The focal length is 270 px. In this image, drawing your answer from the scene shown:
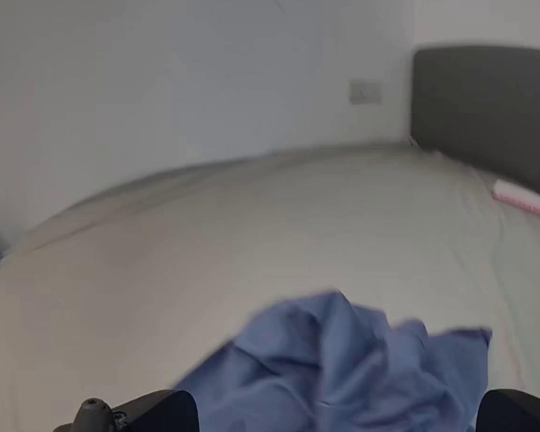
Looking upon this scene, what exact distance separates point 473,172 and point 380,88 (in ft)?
2.067

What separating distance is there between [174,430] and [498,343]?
34.6cm

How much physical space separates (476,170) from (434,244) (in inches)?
25.27

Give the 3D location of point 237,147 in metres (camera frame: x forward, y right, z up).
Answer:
(1.145, -0.146, 0.295)

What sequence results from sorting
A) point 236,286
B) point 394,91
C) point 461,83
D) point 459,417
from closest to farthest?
point 459,417
point 236,286
point 461,83
point 394,91

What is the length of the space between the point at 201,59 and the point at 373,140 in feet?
2.888

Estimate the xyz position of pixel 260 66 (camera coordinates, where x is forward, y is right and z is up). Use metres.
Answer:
(1.029, -0.071, 0.618)

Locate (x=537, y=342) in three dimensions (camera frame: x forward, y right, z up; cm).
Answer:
(18.6, 32.9, -14.8)

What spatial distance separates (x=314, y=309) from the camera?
233mm

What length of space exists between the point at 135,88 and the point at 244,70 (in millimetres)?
441

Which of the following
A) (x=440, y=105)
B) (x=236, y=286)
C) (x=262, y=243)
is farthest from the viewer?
(x=440, y=105)

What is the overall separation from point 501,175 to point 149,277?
112.4 centimetres

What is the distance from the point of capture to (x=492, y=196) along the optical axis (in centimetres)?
58.3

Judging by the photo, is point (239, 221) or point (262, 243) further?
point (239, 221)

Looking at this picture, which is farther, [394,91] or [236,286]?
[394,91]

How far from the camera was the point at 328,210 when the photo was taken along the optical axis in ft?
1.945

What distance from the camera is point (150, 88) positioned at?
96.7 centimetres

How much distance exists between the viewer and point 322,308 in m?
0.232

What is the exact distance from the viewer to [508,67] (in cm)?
59.3

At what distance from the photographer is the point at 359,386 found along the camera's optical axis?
0.150 m

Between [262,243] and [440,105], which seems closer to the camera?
[262,243]

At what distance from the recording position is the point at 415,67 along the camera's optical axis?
1072 millimetres

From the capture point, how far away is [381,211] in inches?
21.90
